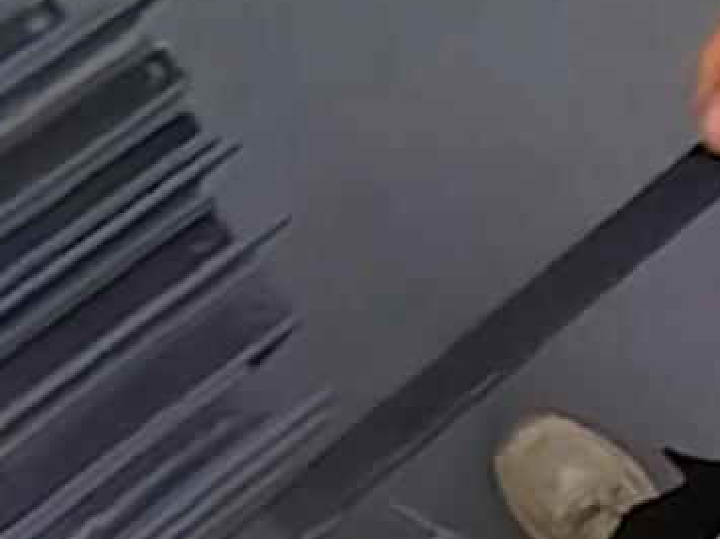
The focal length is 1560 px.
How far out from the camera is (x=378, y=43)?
1.669 metres

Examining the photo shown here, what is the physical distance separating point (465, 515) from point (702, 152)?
0.868 meters

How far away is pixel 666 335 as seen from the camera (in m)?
1.506

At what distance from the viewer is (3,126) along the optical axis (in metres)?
0.499

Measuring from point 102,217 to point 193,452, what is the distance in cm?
8.2

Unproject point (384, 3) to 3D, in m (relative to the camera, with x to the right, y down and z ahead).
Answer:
(0.025, -0.281, 1.673)

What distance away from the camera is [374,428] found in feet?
1.638

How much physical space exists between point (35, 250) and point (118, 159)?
0.040 meters

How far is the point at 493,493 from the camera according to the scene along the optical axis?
136.7cm

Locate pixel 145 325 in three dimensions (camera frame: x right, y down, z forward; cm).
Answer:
(-6.9, 1.8, 50.1)

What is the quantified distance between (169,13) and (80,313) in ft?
4.281

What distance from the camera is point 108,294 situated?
501 millimetres

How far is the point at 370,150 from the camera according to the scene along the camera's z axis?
5.936 feet

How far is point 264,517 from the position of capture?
19.32 inches

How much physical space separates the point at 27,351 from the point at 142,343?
37 mm

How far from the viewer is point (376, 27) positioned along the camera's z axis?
1656mm

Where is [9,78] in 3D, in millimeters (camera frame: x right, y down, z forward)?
(-112, -61, 500)
